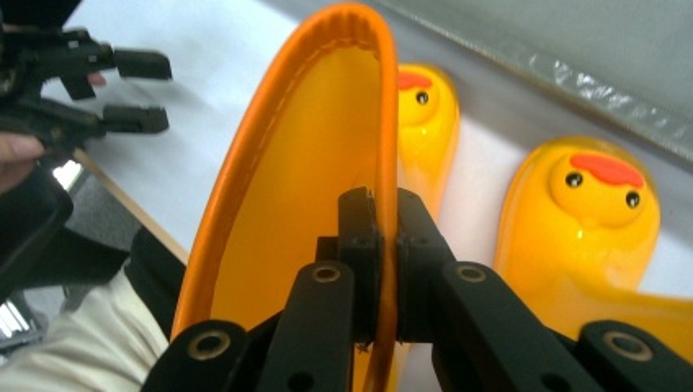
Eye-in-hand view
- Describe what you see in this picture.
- A black gripper pinches the rim of a yellow-orange boot-like item, with yellow duck-faced toes behind it on a white table and another black gripper held by a person at the left.
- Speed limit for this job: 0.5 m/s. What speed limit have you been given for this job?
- 0.5 m/s
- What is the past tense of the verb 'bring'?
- The past tense of 'bring' is 'brought'.
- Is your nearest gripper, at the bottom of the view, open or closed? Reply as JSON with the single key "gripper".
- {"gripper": "closed"}
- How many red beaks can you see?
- Two beaks
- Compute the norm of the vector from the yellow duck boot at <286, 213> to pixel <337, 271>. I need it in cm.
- About 10.7 cm
